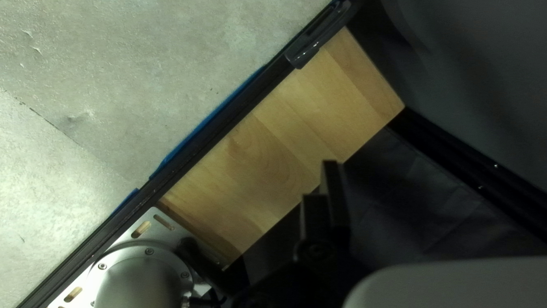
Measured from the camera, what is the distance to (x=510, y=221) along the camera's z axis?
52.8 cm

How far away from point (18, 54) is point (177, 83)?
0.147 m

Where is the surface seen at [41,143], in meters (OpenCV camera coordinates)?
(-0.238, -0.011, 0.437)

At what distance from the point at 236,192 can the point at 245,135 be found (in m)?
0.073

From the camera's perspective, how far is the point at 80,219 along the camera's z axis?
47.7 centimetres

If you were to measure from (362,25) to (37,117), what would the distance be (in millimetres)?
494

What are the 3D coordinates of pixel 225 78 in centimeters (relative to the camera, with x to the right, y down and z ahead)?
(-5.1, -8.0, 45.0)

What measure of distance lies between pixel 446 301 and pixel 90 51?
0.418m

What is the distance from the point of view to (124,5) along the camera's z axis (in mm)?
405

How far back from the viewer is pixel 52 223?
18.60 inches

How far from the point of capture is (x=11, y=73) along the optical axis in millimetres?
406

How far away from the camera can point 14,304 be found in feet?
1.641

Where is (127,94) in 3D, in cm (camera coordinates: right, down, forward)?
(-14.9, -6.1, 43.6)

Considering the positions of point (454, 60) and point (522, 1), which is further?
point (454, 60)

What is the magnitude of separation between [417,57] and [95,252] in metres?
0.494

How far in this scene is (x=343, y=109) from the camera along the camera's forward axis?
495mm

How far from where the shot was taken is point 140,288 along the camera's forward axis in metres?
0.437

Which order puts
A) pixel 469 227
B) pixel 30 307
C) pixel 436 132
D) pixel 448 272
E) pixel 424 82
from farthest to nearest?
pixel 436 132 > pixel 424 82 > pixel 469 227 > pixel 30 307 > pixel 448 272

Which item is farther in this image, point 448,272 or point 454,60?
point 454,60

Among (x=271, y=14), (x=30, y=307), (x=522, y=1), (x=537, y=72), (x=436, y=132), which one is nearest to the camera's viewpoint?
(x=522, y=1)

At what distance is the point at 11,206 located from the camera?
45.5cm

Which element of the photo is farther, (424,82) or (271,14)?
(424,82)

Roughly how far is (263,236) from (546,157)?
34.5 cm
